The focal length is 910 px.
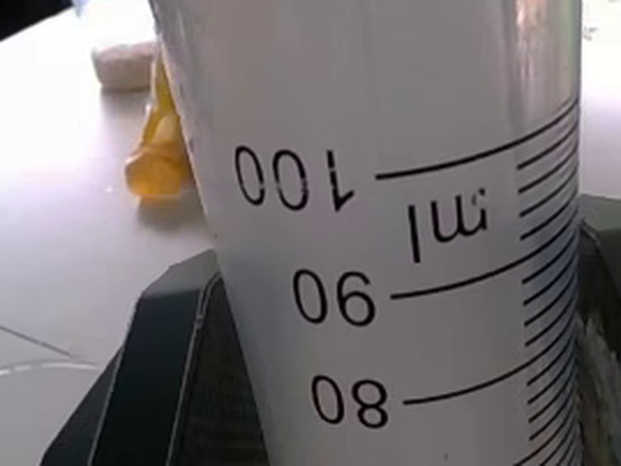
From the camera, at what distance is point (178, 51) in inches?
2.77

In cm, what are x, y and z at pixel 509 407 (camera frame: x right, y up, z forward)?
(1.7, -1.5, 7.9)

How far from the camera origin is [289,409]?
0.08 metres

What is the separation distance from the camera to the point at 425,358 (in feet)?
0.25

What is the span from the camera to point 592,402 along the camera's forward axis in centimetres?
8.1

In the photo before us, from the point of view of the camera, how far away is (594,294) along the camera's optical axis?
0.08m

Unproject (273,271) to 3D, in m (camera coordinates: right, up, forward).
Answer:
(-0.003, -0.003, 0.074)

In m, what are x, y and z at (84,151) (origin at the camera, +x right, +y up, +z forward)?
(-0.142, 0.052, 0.573)

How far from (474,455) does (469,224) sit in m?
0.02

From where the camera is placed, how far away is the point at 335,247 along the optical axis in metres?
0.07

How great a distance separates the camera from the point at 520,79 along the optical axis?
67 mm

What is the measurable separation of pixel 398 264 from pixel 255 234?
1.2cm

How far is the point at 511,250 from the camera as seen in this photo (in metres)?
0.07

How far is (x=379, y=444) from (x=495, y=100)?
0.03m

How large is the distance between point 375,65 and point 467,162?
10mm

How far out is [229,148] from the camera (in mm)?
71

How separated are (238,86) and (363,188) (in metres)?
0.01
